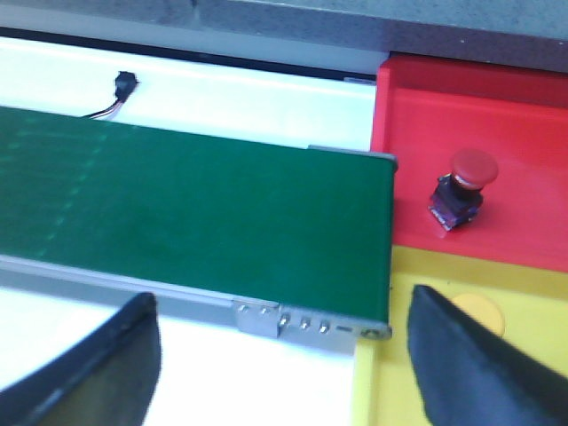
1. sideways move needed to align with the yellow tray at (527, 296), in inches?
right: 8.2 in
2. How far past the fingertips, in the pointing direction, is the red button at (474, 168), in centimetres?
25.3 cm
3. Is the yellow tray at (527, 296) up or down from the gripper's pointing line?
down
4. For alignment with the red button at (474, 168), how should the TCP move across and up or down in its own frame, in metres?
right: 0.154 m / down: 0.030 m
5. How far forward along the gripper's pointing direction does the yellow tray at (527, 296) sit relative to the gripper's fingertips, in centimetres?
23.1 cm
